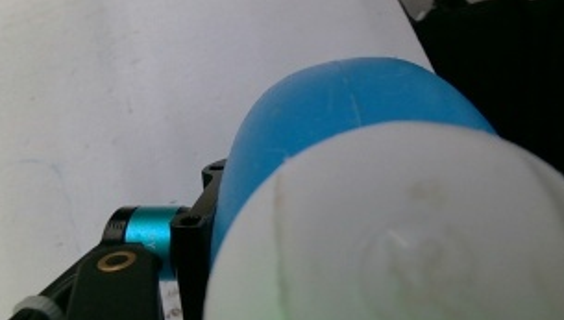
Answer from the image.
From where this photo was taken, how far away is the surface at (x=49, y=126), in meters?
About 0.346 m.

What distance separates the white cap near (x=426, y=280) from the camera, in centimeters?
About 6.0 cm.

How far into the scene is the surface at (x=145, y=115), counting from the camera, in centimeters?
About 34.0 cm.

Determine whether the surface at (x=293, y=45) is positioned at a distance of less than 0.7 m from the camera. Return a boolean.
True

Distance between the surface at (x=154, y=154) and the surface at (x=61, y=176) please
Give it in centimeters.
About 7.4 cm.

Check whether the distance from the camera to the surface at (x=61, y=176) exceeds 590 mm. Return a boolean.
False

